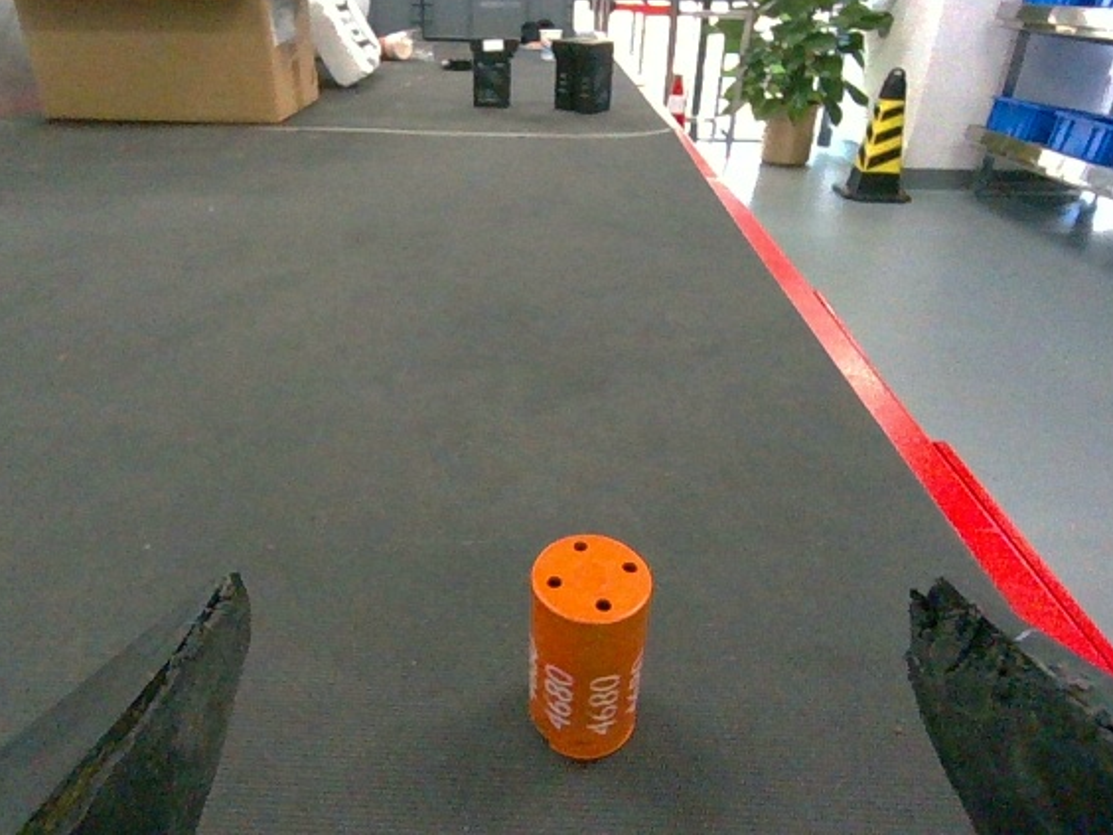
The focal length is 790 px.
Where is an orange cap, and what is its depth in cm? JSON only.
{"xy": [591, 646], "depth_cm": 27.6}
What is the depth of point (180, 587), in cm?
39.0
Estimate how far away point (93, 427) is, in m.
0.523
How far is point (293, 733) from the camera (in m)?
0.316
